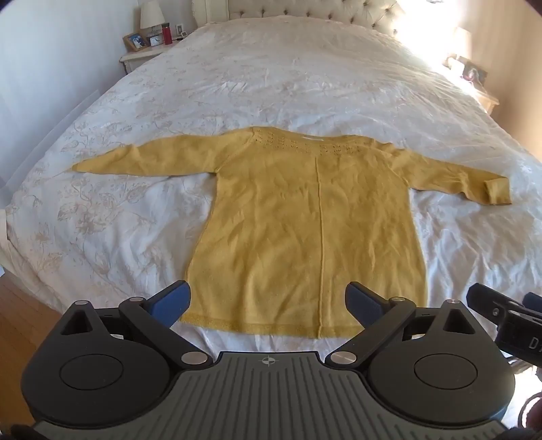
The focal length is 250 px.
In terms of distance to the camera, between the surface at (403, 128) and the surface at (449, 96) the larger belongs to the surface at (449, 96).
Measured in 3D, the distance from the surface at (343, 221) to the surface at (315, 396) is four hundred twenty-two millimetres.
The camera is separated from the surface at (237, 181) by five hundred six millimetres.
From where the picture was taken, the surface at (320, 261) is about four hundred millimetres away.
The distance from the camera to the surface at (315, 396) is forty-seven millimetres.
